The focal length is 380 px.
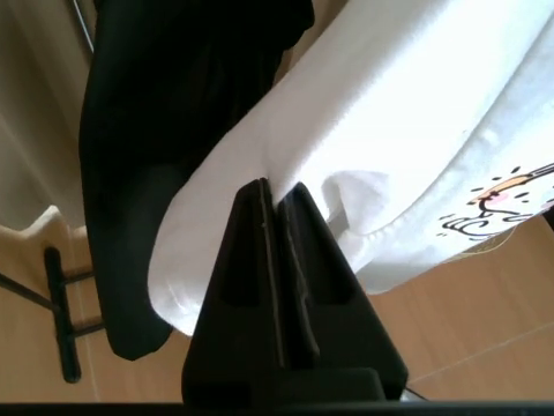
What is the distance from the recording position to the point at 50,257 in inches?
46.84

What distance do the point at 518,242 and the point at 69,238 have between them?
5.275 ft

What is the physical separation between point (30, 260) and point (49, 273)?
0.265 ft

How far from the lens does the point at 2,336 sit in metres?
1.072

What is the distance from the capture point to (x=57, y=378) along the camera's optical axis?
3.445ft

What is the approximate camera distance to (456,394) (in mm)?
1177

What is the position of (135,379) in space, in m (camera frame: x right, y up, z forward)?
(-0.423, -0.513, 1.080)

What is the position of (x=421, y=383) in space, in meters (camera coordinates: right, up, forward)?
(0.435, -0.531, 1.173)

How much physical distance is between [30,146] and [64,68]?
0.680 ft

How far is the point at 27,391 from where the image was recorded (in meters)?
1.024

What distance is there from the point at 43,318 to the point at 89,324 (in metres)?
0.142

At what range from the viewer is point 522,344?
1.272 m

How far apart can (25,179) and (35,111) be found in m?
0.209

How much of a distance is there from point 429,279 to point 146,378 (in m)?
0.976

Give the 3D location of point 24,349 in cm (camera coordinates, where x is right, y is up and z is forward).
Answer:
(-76.9, -43.2, 106.8)

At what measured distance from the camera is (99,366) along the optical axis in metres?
1.082

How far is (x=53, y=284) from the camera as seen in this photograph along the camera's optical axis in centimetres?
114.9

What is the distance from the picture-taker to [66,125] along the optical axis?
2.599ft
